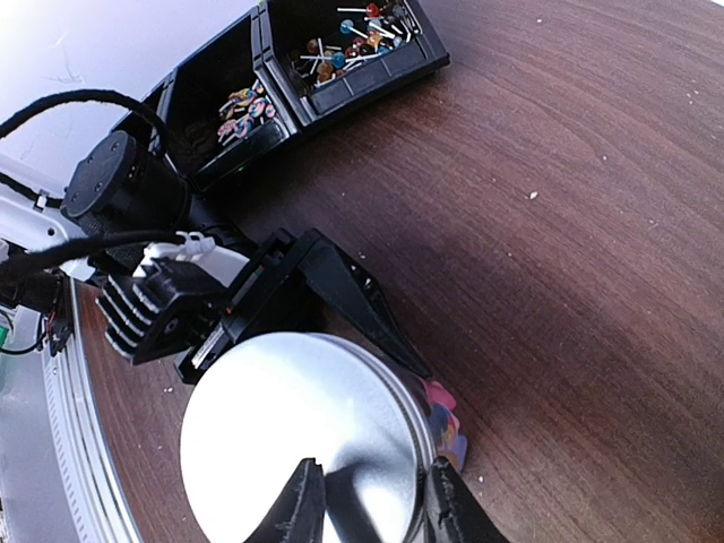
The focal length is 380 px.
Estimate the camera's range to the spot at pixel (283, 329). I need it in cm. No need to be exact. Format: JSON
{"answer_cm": 20}
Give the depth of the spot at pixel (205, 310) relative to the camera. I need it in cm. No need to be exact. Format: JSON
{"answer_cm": 14}
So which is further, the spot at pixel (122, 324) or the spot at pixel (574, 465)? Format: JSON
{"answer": "spot at pixel (574, 465)"}
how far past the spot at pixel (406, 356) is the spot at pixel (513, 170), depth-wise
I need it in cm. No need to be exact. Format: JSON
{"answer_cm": 4}
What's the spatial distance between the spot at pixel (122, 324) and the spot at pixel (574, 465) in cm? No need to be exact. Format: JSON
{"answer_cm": 20}
